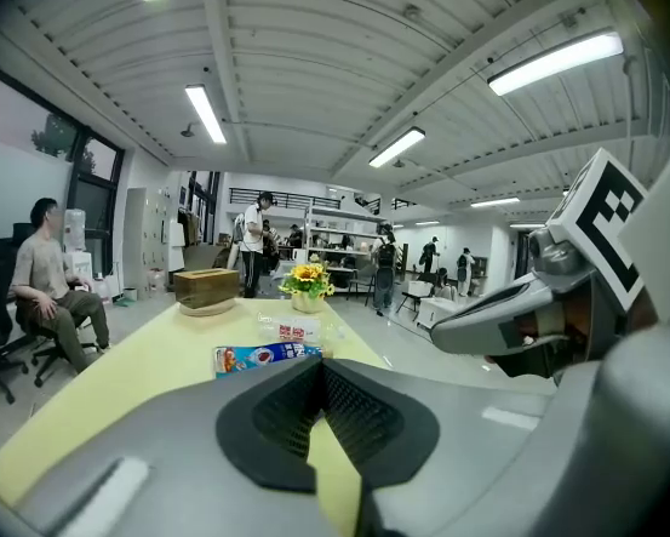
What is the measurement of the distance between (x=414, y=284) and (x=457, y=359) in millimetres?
1458

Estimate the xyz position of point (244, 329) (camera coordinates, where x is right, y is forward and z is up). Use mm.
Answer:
(-249, 455, -170)

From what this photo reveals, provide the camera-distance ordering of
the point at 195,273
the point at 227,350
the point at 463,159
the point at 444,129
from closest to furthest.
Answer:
the point at 227,350 → the point at 195,273 → the point at 444,129 → the point at 463,159

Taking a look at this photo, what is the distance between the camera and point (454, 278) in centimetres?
479.2

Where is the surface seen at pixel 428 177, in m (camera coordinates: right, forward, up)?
(2.137, 3.704, 2.033)

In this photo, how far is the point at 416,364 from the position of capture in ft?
5.334

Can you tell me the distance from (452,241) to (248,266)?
531.6 centimetres

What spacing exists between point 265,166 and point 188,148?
172.7 centimetres

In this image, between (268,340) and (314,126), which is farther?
(314,126)

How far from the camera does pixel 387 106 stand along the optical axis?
5.988 feet

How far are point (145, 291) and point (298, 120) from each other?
12.043 feet

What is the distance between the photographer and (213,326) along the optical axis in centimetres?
43.1

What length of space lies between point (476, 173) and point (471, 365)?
11.581 feet

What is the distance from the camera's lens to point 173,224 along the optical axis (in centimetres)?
287.5

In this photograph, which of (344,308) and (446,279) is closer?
(344,308)

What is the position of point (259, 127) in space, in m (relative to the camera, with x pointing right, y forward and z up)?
(-1.158, 2.353, 2.279)

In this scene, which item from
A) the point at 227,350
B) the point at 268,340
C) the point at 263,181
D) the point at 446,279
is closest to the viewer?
the point at 227,350

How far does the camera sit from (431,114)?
180.8 centimetres

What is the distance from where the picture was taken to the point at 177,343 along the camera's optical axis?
0.311 meters

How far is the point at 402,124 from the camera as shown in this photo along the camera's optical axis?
2.098m

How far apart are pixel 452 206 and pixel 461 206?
0.813ft

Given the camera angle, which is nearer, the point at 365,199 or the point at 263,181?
the point at 263,181

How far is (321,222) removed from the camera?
4108 mm
